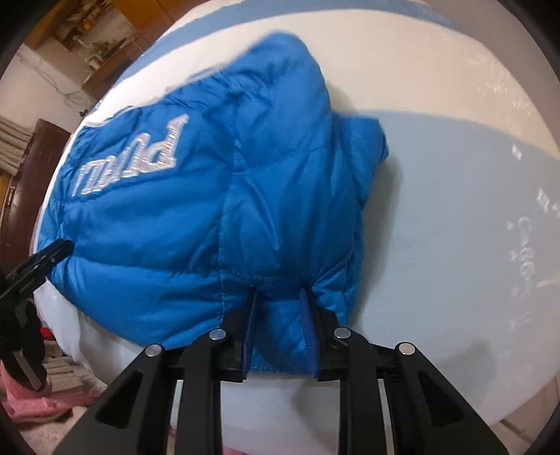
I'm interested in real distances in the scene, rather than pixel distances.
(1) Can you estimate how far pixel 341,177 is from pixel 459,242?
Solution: Around 10.8 cm, point to point.
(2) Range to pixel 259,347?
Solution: Approximately 11.4 cm.
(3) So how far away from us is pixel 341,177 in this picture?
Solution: Somewhere near 10.3 cm.
